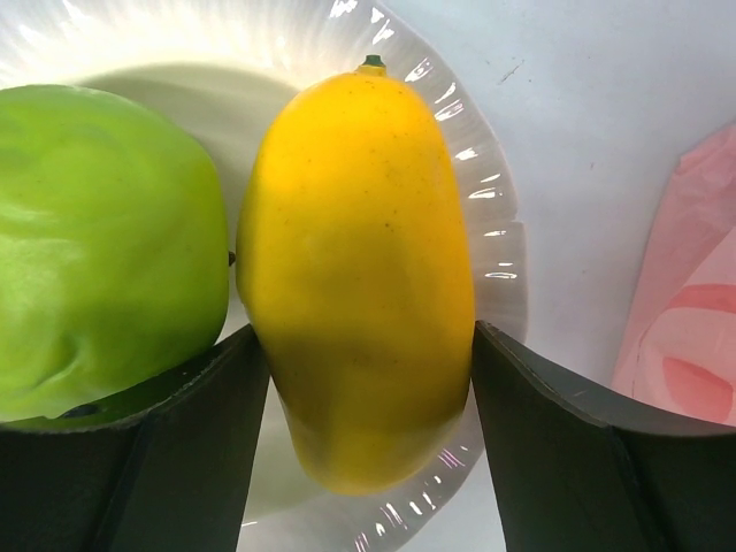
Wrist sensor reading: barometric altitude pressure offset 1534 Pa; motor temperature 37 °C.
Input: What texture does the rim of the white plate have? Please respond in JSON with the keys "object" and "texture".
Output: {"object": "white plate", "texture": "ridged, fluted rim"}
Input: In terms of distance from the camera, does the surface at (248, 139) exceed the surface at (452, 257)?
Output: yes
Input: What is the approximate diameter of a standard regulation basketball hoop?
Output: A standard regulation basketball hoop has an inner diameter of about 45.7 centimetres, or 18 inches.
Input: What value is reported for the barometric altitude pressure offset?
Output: 1534 Pa
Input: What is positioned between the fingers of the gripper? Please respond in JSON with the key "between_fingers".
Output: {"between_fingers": "yellow oblong fruit-like object"}
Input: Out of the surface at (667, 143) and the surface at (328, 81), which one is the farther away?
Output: My answer is the surface at (667, 143).
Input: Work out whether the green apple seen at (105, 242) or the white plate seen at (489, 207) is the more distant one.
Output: Probably the white plate.
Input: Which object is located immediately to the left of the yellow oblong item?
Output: A glossy green, rounded object is immediately to the left of the yellow oblong item.
